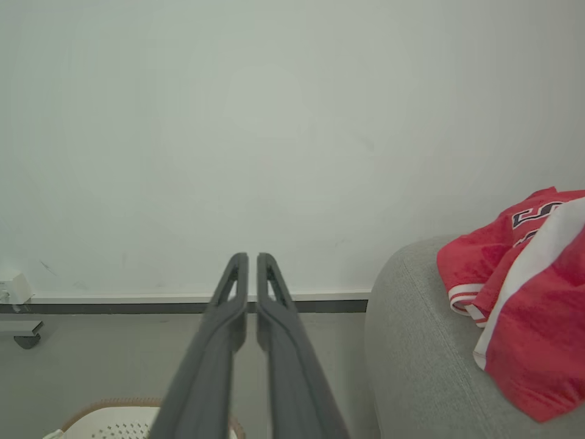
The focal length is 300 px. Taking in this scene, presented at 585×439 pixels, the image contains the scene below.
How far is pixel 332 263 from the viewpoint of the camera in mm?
741

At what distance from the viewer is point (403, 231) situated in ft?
2.300

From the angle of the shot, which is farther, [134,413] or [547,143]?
[547,143]

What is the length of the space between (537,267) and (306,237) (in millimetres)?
498

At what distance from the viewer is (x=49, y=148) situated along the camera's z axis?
63.6 cm

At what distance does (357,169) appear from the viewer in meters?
0.645

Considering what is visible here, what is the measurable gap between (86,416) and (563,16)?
1.011 metres

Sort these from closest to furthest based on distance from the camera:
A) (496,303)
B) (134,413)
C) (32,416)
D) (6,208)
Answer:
(496,303), (134,413), (32,416), (6,208)

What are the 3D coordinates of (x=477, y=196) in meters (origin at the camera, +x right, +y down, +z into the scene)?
(0.383, -0.048, 0.662)

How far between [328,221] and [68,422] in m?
0.606

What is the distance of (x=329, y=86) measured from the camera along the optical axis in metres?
0.583

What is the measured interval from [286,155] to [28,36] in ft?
1.900

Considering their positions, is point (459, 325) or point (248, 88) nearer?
point (459, 325)

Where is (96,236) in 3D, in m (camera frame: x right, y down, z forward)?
(-0.523, 0.044, 0.728)

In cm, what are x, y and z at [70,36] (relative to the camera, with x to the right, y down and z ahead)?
(-43.8, -36.6, 54.8)

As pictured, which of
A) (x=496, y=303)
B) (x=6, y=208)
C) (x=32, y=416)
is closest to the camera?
(x=496, y=303)

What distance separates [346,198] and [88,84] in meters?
0.597

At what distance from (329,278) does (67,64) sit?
752 millimetres

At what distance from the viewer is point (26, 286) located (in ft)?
2.602

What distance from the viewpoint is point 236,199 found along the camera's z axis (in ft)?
2.225

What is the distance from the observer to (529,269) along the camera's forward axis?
0.240 metres

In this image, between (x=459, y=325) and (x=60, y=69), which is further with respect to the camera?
(x=60, y=69)

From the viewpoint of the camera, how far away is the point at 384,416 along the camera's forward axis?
0.373 metres
